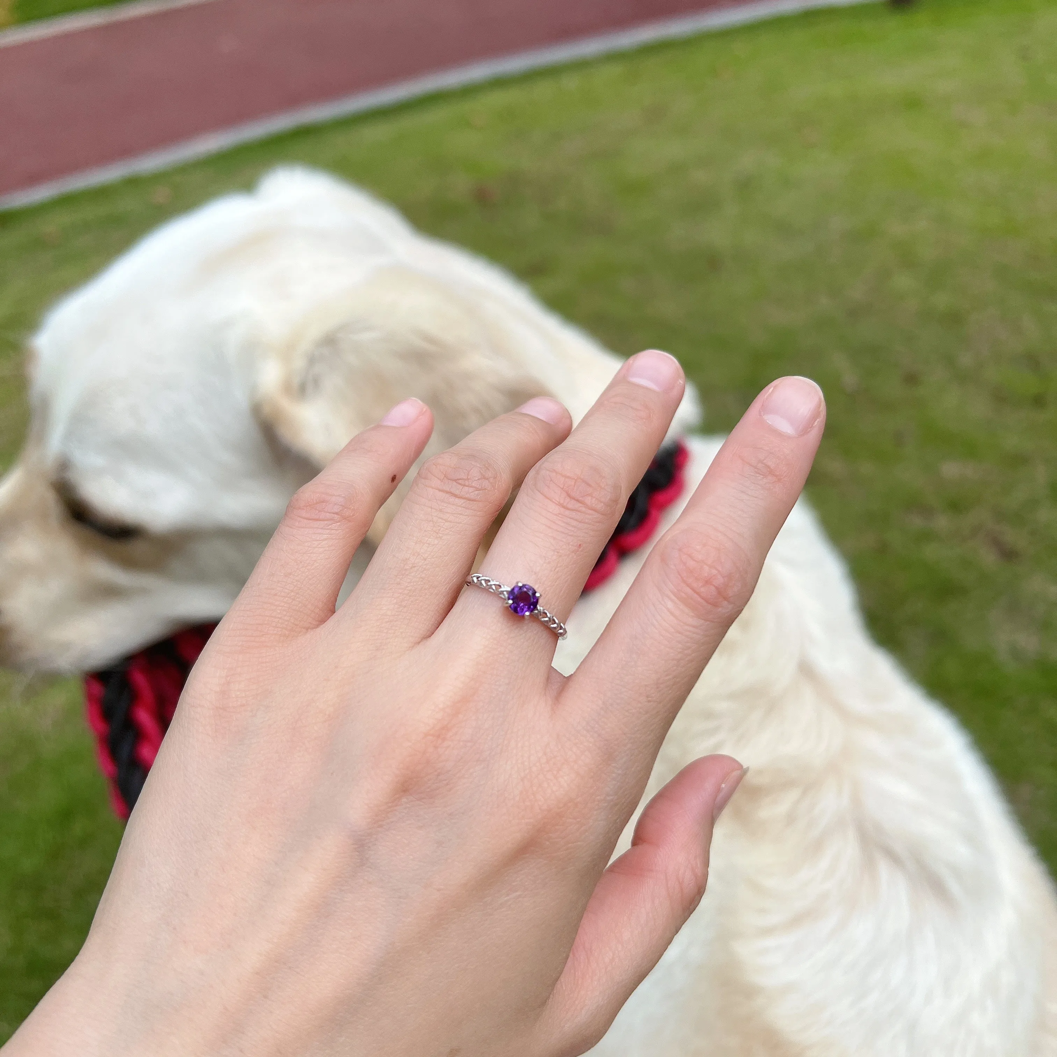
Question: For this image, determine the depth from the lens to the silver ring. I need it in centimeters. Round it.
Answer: About 20 cm

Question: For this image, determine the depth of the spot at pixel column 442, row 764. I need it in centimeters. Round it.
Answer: About 19 cm

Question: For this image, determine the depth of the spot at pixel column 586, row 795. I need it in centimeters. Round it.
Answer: About 19 cm

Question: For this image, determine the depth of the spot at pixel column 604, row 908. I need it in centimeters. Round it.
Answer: About 20 cm

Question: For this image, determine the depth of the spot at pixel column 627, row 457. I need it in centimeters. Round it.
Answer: About 22 cm

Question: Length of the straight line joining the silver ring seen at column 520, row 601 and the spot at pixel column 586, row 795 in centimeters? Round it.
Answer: About 3 cm

